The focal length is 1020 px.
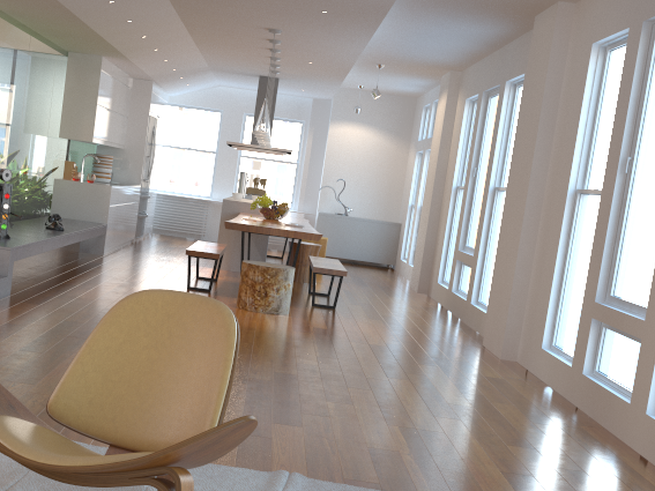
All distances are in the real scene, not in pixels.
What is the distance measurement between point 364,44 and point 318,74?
319 centimetres

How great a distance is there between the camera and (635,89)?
6267 millimetres

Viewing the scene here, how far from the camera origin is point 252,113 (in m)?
16.8

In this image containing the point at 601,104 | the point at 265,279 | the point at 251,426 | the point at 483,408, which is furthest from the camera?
the point at 265,279

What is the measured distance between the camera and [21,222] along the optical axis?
1016 centimetres

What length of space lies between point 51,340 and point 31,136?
4950mm

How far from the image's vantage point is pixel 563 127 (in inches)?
301

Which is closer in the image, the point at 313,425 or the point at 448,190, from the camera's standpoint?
the point at 313,425

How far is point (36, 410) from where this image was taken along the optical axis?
433 centimetres

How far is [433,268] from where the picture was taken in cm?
1246

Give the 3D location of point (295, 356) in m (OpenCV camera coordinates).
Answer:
(-0.21, 0.73, 6.72)

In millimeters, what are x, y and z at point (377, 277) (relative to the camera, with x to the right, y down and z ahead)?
(676, 447, 14141)

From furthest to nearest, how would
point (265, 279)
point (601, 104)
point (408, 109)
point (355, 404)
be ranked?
point (408, 109), point (265, 279), point (601, 104), point (355, 404)

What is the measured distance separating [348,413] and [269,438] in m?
0.84

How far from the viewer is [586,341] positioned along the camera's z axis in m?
6.39

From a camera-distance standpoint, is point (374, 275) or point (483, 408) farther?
point (374, 275)

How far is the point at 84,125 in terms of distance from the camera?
1171 cm

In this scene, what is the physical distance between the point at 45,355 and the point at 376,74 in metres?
9.11

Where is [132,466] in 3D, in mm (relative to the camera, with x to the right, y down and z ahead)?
(-471, 533, 2429)

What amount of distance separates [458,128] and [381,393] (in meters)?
6.79

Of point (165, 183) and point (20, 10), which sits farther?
point (165, 183)

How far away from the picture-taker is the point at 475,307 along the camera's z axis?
9.75 m

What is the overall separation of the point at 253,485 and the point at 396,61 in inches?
363
